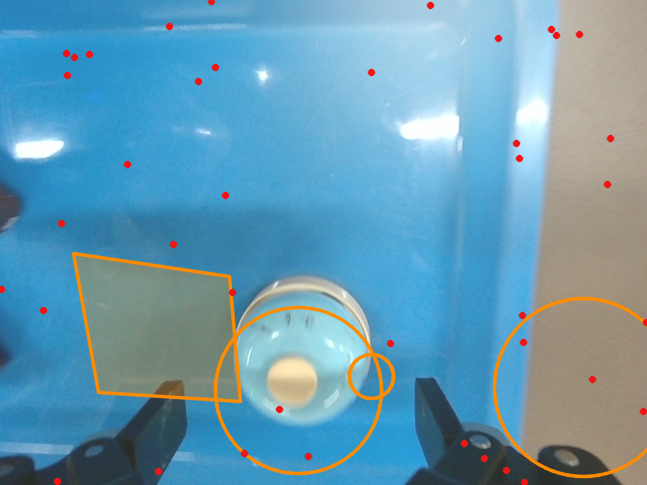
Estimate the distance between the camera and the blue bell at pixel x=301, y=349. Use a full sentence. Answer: From where the picture was taken, the blue bell at pixel x=301, y=349 is about 15.5 centimeters away.
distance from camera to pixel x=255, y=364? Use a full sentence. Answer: Seen from the camera, pixel x=255, y=364 lies at a depth of 15.7 centimeters.
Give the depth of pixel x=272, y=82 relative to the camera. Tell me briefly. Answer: In camera coordinates, pixel x=272, y=82 has a depth of 17.7 centimeters.
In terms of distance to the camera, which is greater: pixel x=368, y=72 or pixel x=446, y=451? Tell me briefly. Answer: For pixel x=368, y=72 versus pixel x=446, y=451, the deeper object is pixel x=368, y=72.
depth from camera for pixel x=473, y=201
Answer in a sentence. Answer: The distance from the camera to pixel x=473, y=201 comes out to 16.8 centimeters.
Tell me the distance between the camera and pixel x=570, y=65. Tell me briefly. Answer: The distance from the camera to pixel x=570, y=65 is 17.0 centimeters.
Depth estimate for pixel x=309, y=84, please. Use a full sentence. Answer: From the viewpoint of this photo, pixel x=309, y=84 is 17.6 centimeters away.
